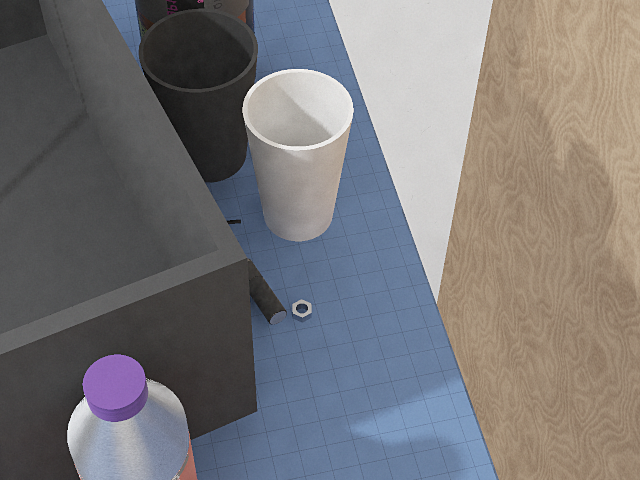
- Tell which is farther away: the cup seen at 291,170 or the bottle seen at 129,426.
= cup
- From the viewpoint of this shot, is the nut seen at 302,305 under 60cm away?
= no
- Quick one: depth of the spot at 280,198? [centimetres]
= 74.1
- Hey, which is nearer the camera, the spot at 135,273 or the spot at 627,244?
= spot at 135,273
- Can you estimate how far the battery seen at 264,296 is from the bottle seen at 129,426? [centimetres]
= 21.7
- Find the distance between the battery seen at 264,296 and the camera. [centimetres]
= 74.0
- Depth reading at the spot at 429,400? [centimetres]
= 71.1
